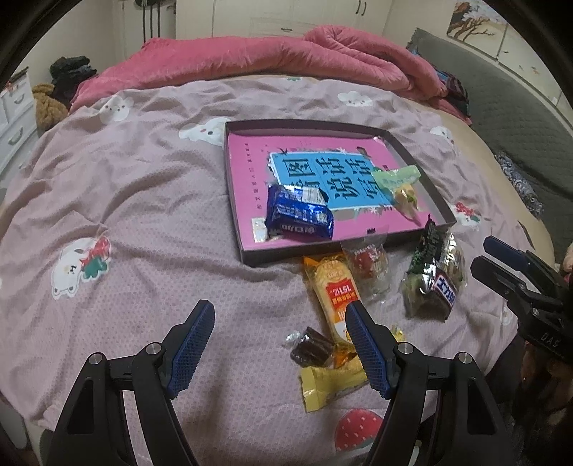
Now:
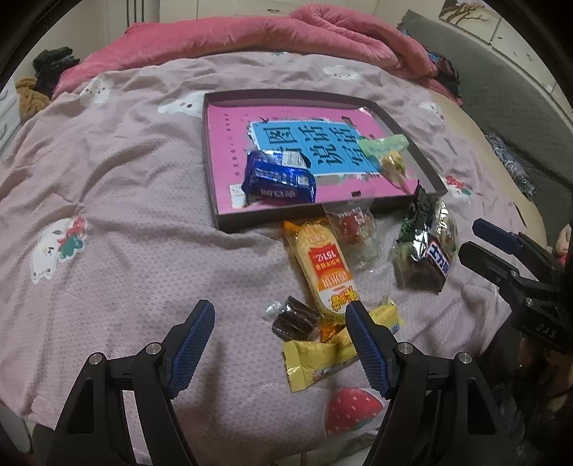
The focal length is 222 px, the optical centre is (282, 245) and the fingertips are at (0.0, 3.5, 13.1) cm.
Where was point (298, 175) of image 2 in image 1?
[317, 212]
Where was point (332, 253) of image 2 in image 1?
[347, 288]
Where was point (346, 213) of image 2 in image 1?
[361, 250]
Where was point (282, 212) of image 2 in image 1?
[303, 248]
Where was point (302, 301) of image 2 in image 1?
[319, 331]
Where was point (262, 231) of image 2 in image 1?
[284, 266]
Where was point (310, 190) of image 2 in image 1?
[328, 226]
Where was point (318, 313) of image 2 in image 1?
[333, 342]
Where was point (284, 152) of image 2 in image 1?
[304, 187]
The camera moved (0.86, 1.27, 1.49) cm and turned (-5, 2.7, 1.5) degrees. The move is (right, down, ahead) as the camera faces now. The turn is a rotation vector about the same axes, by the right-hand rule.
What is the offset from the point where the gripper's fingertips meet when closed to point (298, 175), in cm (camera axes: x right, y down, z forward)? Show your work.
In image 1: (317, 212)
Lens distortion: too large to triangulate
Depth ≈ 20.1 cm
Right of the camera ≈ 1.5 cm
Down from the camera ≈ -6.6 cm
From the fingertips = (right, down, depth) - fingertips = (1.5, -6.6, 20.1) - (0.0, 3.5, 13.1) = (1.5, -10.1, 7.0) cm
Between the fingers? no
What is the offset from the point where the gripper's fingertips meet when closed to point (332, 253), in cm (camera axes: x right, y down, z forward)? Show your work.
In image 1: (347, 288)
Lens distortion: too large to triangulate
Depth ≈ 17.5 cm
Right of the camera = (x - centre x) * depth / focal length = (332 - 282) * 17.5 / 222 = 3.9 cm
Down from the camera = (y - centre y) * depth / focal length = (253 - 245) * 17.5 / 222 = 0.6 cm
From the fingertips = (right, down, depth) - fingertips = (3.9, 0.6, 17.5) - (0.0, 3.5, 13.1) = (3.9, -2.9, 4.4) cm
Between the fingers? no
